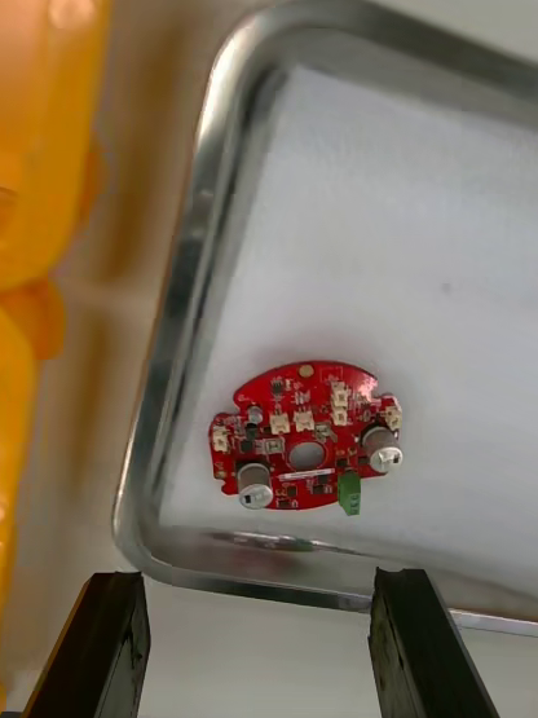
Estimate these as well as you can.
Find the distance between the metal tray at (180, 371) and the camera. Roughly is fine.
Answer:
Close to 9 in.
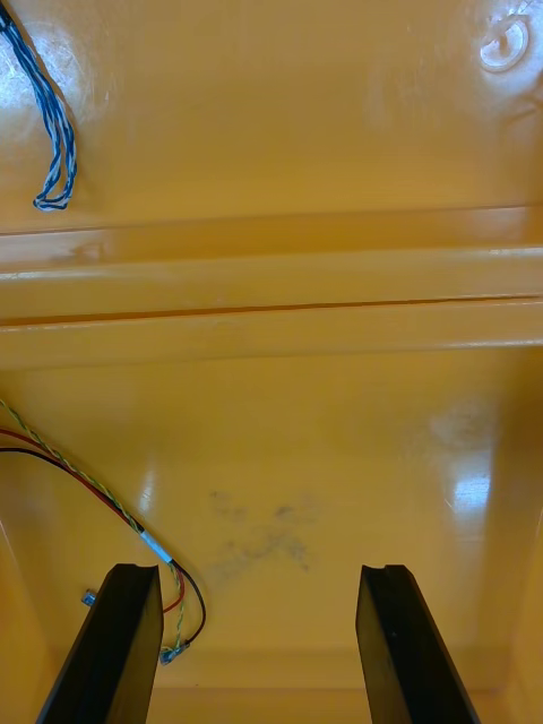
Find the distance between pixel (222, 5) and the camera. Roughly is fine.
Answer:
Close to 6 in.
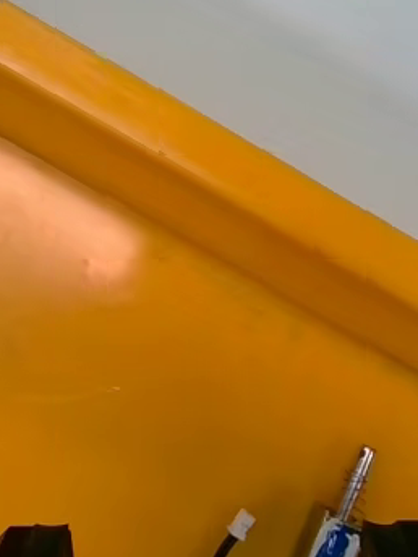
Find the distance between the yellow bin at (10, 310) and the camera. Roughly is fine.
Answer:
Close to 8 in.
